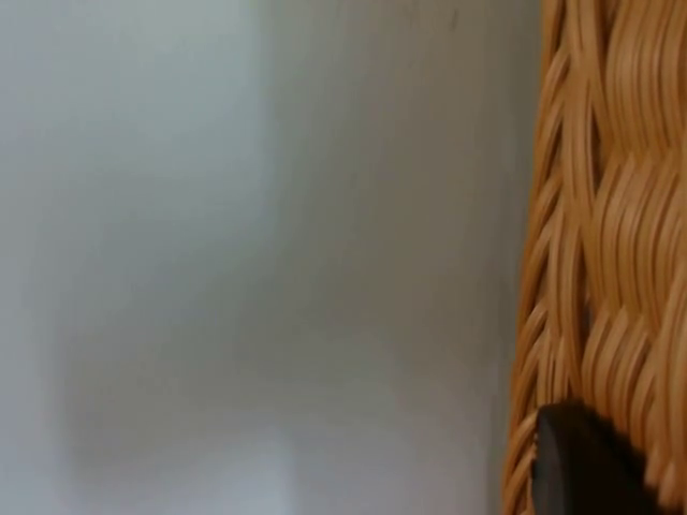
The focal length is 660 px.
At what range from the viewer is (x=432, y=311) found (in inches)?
5.82

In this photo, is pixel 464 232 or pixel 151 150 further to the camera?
pixel 464 232

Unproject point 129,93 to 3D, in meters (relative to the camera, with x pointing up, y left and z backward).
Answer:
(0.028, 0.035, -0.107)

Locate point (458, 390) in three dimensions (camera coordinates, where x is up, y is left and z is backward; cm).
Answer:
(-2.9, -2.6, -15.7)

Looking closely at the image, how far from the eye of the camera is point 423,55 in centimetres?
13.3

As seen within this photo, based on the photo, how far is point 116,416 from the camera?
4.55 inches

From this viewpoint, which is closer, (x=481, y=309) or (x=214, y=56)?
(x=214, y=56)

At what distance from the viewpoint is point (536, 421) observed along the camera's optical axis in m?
0.132

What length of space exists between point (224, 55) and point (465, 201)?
0.061 metres

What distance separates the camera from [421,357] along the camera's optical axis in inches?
5.87

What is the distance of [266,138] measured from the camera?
0.394 ft

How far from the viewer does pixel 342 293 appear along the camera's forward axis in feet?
0.443

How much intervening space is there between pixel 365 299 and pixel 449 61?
52 mm

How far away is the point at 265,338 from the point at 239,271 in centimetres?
1.5

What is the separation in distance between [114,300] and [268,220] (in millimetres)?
31

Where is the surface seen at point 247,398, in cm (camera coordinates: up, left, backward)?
(-2.5, 1.9, -12.8)

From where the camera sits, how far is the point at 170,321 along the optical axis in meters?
0.117

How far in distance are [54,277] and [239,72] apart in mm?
46

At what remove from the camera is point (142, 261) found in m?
0.113

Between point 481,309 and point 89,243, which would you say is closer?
point 89,243

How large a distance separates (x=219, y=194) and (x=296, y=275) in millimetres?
22
